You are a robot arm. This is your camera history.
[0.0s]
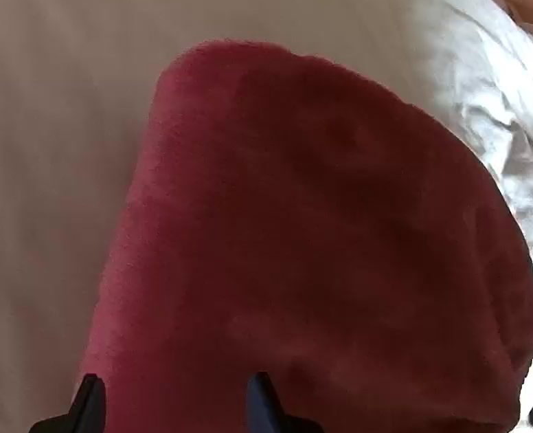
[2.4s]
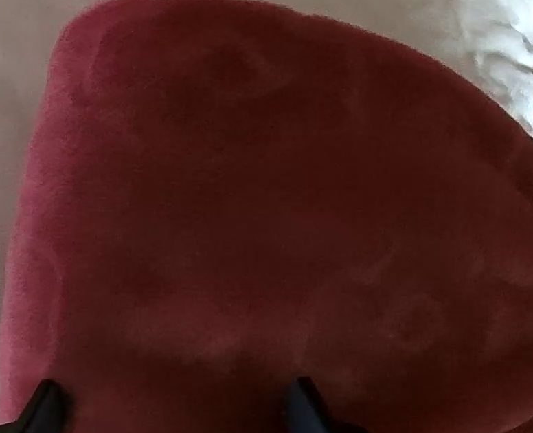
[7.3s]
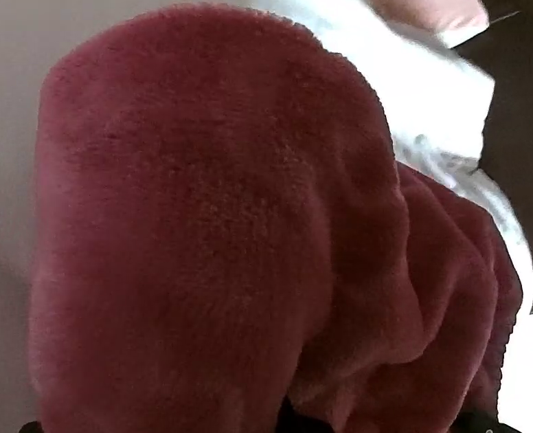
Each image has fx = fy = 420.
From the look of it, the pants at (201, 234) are 3.4 inches from the camera.
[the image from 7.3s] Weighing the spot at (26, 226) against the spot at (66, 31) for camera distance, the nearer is the spot at (26, 226).
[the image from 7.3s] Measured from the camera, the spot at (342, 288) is 4.7 inches away.
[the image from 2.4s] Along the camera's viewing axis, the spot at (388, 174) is 5.4 inches out.
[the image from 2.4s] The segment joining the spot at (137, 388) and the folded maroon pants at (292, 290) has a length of 2.1 inches.
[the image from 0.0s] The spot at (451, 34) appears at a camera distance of 17.2 inches.
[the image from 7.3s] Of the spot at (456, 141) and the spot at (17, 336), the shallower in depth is the spot at (17, 336).
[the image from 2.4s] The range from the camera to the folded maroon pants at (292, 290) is 4.8 inches.
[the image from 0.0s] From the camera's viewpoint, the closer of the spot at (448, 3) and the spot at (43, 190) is the spot at (43, 190).
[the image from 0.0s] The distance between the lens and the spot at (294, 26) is 11.5 inches.
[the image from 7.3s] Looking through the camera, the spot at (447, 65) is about 34.1 inches away.
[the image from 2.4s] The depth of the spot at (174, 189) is 4.6 inches.
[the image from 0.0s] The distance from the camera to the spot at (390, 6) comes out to 14.6 inches.
